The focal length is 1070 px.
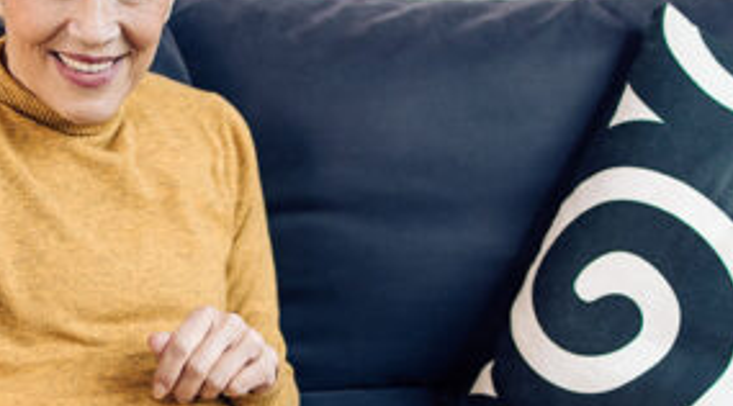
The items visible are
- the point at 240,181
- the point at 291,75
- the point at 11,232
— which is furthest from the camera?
the point at 291,75

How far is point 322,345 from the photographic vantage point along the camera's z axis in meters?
1.58

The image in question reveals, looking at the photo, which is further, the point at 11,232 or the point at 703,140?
the point at 703,140

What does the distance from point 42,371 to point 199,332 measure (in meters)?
0.16

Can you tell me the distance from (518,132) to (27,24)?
2.57 feet

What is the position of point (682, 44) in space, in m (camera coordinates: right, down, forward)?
(0.42, -0.21, 1.55)

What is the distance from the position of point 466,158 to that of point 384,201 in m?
0.13

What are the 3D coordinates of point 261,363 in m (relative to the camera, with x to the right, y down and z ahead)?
(-0.11, 0.17, 1.10)

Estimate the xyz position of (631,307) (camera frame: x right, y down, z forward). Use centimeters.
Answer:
(33, 13, 143)

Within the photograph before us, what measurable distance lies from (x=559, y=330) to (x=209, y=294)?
1.69ft

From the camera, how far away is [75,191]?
110cm

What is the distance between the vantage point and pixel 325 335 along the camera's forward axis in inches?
62.0

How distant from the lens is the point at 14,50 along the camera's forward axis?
108cm

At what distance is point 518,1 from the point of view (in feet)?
5.58

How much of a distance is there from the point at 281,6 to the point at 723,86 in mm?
619

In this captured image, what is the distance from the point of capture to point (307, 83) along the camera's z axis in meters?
1.54

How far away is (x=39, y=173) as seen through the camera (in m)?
1.08

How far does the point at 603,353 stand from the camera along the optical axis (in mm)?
1424

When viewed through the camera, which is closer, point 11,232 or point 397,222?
point 11,232

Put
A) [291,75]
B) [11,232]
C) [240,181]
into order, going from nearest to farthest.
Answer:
[11,232], [240,181], [291,75]

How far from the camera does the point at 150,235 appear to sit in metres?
1.13

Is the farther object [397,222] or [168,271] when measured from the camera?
[397,222]

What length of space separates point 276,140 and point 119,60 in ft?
1.48
